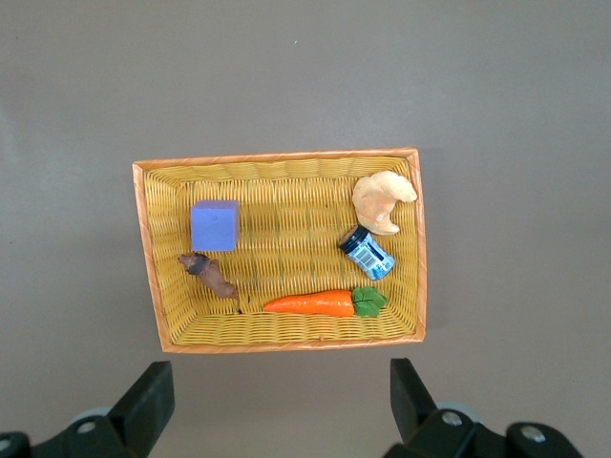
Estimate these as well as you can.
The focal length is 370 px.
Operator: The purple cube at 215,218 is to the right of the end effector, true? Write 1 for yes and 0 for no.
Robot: 0
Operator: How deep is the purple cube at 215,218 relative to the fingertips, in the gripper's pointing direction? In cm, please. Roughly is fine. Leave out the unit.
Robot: 35
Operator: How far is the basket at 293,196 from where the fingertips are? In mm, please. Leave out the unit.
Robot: 420
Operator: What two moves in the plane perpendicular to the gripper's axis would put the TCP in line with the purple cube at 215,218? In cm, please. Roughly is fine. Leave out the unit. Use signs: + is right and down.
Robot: -11, -4
